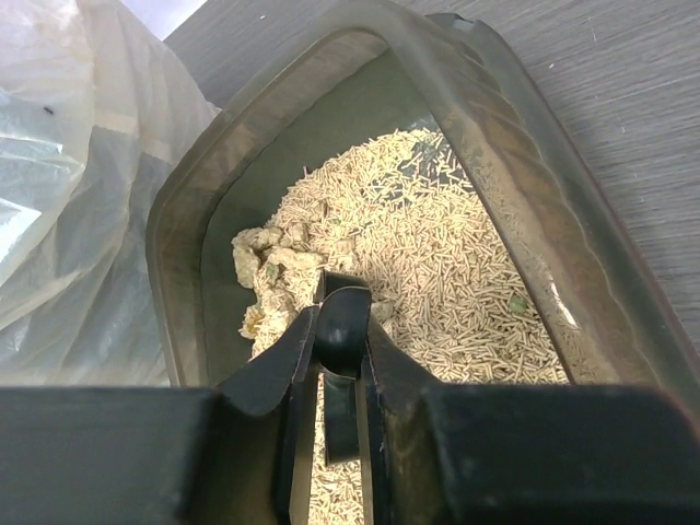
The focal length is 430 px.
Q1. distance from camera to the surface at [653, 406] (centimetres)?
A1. 3.4 centimetres.

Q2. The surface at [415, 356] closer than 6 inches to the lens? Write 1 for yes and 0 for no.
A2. 0

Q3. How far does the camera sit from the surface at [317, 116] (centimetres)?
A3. 27.0 centimetres.

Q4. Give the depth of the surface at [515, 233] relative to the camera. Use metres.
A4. 0.136 metres.

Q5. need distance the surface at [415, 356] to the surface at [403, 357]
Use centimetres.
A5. 15.1 centimetres.

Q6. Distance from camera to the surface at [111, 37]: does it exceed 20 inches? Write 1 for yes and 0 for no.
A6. 0

